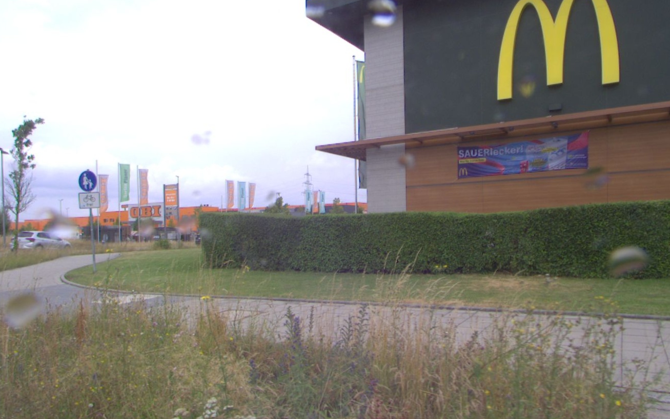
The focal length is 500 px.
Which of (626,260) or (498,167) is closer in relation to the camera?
(626,260)

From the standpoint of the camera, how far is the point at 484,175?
55.1 feet

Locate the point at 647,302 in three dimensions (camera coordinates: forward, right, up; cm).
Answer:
(714, 440, -126)

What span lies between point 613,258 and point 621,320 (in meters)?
3.85

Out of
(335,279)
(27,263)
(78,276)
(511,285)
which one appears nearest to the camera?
(511,285)

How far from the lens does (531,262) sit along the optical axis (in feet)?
33.8

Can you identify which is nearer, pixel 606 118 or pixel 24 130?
pixel 606 118

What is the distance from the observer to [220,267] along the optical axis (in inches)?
607

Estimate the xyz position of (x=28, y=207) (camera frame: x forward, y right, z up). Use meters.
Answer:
(22.05, -13.59, 0.08)

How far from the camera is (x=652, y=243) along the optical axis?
918 cm

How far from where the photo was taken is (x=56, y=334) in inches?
229

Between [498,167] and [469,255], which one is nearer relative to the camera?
[469,255]

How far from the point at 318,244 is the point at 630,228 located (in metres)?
6.95

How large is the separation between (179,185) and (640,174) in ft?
178

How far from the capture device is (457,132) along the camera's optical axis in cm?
1635

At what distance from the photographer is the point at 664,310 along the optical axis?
6573 mm

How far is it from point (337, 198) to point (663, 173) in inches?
1946

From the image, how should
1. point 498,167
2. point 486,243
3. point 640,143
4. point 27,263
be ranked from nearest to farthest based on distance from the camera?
point 486,243
point 640,143
point 498,167
point 27,263

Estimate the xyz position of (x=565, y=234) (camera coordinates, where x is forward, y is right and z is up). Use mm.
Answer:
(9975, 4519, -486)

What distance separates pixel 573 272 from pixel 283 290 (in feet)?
18.6

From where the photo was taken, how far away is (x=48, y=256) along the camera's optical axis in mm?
22120

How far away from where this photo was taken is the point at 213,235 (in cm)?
1547

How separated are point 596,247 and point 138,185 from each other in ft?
200
